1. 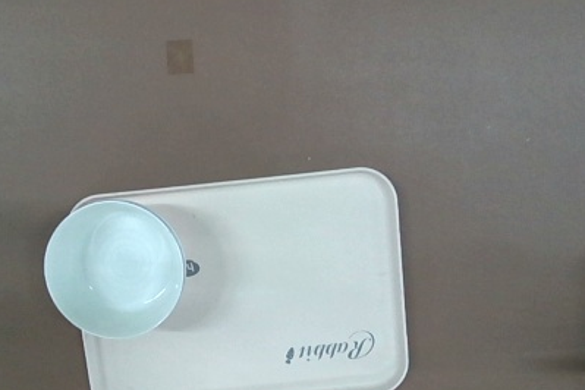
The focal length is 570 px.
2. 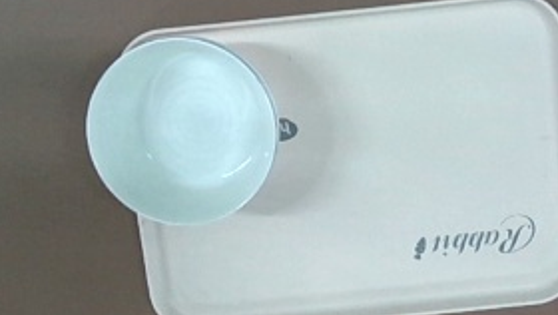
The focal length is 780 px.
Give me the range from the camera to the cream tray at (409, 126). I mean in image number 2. About 53.6 cm.
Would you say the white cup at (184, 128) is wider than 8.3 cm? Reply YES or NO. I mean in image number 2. YES.
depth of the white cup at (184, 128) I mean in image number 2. About 52.2 cm.
